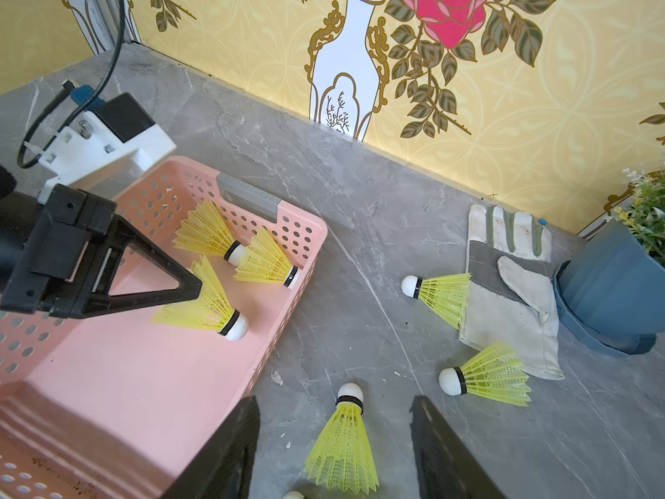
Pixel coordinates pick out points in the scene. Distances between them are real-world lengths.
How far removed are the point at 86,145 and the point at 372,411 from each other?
32.3 centimetres

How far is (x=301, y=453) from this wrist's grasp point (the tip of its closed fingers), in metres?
0.216

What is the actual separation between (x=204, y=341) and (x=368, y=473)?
0.201 metres

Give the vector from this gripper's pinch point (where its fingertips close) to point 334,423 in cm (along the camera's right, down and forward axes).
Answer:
(0.2, 9.7, 16.0)

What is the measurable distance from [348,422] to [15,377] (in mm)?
306

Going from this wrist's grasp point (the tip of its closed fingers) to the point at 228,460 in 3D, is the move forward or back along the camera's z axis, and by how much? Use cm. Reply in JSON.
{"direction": "back", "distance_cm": 2.5}

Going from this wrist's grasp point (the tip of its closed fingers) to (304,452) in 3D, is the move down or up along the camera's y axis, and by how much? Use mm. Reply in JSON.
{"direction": "down", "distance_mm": 129}

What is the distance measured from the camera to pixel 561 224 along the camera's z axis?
50.4 cm

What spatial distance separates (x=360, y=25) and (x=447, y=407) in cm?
51.9

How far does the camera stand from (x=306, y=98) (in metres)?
0.564

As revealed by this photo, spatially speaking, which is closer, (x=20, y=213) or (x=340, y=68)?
(x=20, y=213)

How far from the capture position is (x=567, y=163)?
446 millimetres

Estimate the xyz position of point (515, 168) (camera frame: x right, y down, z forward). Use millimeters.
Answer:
(314, -130, 485)

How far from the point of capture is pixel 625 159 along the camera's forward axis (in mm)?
411

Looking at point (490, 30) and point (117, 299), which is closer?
point (117, 299)

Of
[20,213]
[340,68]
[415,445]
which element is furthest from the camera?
[340,68]

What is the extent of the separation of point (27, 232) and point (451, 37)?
509 mm

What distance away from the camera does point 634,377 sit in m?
0.365

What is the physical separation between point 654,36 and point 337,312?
1.577 feet

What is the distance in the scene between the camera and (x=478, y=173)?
520 millimetres

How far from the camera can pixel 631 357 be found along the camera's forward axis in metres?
0.380

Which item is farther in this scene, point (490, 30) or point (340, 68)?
point (340, 68)

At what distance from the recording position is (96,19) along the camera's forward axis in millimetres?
591

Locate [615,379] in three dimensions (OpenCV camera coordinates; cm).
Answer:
(36.1, 15.5, 35.9)

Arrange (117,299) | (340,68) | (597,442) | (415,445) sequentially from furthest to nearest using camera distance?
(340,68)
(597,442)
(117,299)
(415,445)

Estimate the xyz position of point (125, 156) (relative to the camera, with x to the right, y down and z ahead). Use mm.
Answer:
(-150, -62, 201)

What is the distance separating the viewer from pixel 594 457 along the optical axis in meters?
0.305
